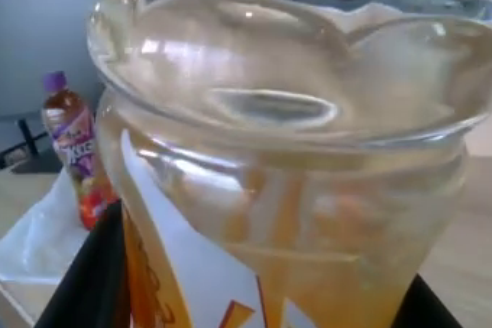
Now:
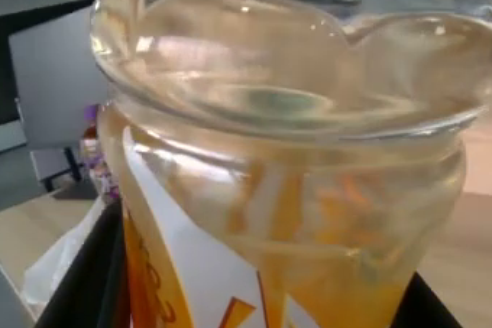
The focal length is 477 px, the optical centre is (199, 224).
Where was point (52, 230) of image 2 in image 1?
[16, 205]
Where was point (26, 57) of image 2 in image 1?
out of view
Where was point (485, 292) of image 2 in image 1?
[448, 243]
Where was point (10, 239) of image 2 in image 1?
out of view
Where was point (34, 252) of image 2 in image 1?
out of view
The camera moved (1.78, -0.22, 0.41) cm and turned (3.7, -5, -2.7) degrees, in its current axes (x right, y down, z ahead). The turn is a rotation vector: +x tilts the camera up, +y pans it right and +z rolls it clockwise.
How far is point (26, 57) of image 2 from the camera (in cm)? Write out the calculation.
In image 1: out of view, so can't triangulate
Depth ≈ 122.8 cm
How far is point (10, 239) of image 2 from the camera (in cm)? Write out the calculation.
In image 1: out of view, so can't triangulate
Depth ≈ 100.4 cm
